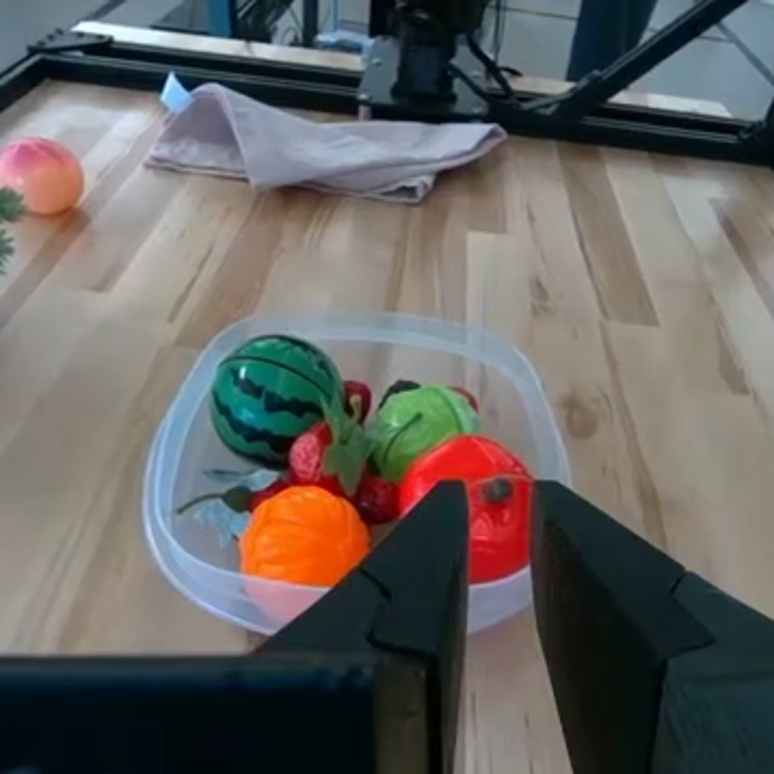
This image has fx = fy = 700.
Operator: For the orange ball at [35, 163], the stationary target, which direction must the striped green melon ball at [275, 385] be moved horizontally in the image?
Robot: left
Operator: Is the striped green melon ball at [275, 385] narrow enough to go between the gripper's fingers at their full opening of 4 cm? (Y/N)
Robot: N
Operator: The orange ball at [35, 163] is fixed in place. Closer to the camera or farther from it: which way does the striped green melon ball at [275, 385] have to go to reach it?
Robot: farther
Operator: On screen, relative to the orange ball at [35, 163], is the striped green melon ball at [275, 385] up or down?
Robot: down
